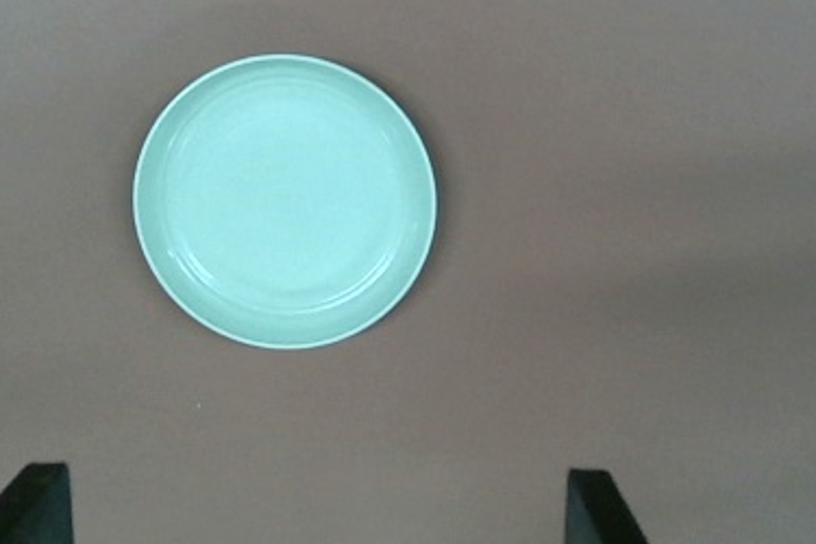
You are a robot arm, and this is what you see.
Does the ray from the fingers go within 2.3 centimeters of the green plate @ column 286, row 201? no
